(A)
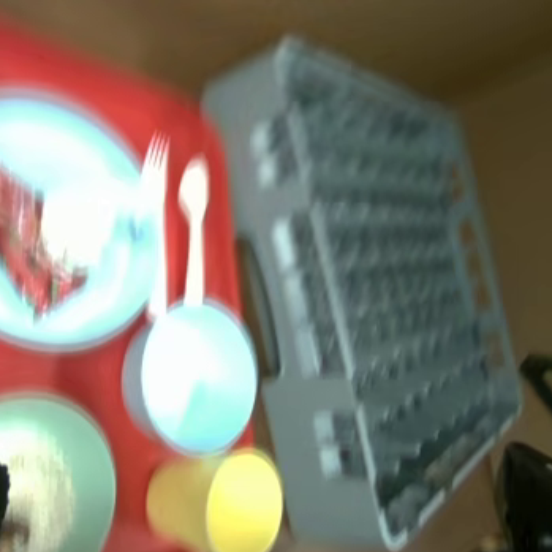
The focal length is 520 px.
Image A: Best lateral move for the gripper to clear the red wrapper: right.
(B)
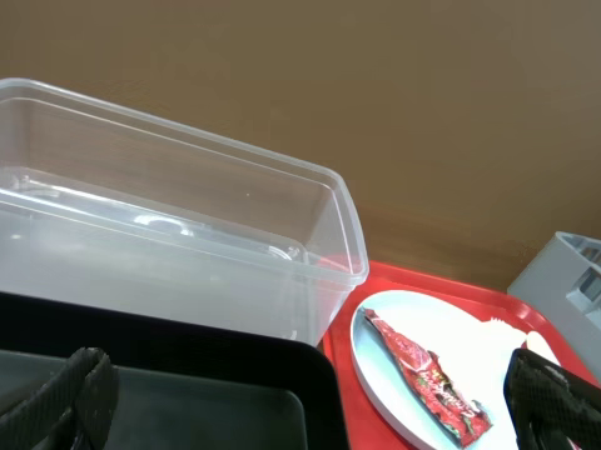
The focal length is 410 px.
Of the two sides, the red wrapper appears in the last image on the right.
